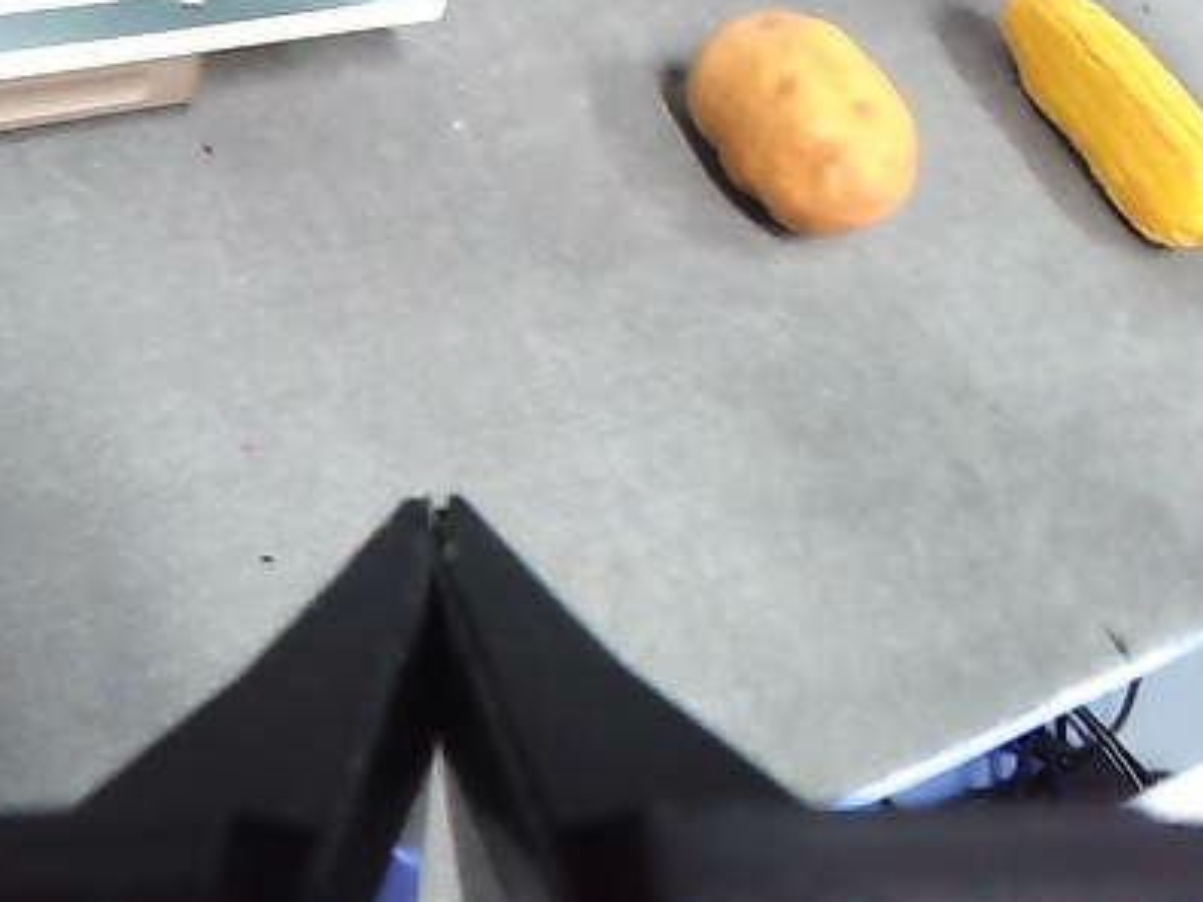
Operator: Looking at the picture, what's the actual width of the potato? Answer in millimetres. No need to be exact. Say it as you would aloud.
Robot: sixty-two millimetres
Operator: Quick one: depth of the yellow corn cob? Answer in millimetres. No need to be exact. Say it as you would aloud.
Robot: five hundred twenty-seven millimetres
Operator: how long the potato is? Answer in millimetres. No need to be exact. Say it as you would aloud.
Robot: eighty-nine millimetres
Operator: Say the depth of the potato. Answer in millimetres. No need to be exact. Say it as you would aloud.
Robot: four hundred sixty-four millimetres
